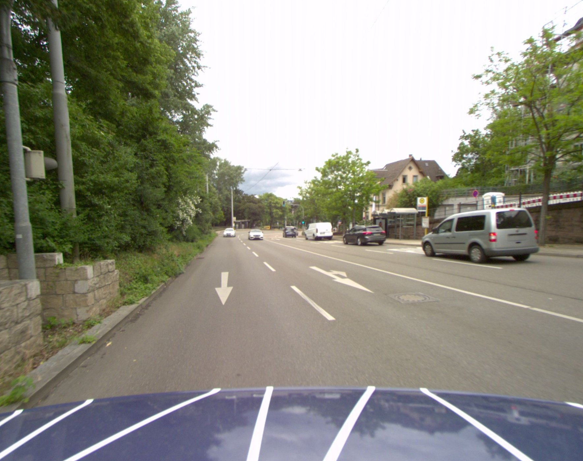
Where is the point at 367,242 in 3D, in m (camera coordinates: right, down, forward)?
(5.04, 0.83, 20.97)

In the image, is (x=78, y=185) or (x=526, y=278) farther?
(x=526, y=278)

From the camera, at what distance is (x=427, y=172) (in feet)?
192

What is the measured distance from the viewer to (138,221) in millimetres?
10483

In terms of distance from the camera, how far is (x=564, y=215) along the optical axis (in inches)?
611

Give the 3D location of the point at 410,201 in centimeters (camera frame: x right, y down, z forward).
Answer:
(1496, -361, 3967)

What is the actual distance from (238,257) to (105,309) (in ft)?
38.0

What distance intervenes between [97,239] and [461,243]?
1150 centimetres

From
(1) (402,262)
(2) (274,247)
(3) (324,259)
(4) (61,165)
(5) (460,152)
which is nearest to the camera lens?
(4) (61,165)

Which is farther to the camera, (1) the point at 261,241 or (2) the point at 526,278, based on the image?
(1) the point at 261,241

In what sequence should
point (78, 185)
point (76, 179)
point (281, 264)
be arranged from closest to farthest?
point (78, 185) < point (76, 179) < point (281, 264)

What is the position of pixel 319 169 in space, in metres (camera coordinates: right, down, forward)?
(3.06, -6.95, 34.89)

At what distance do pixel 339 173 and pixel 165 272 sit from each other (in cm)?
2923

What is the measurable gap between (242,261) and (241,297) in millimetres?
7978

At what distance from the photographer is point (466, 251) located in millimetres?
11036

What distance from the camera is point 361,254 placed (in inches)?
658

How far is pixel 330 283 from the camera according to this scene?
351 inches

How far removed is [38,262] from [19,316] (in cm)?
219

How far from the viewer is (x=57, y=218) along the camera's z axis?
230 inches

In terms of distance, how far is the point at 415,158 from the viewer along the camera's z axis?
55.4m

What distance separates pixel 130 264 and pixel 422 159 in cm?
6028

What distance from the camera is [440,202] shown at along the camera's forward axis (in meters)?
36.6

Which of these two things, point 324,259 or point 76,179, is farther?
point 324,259
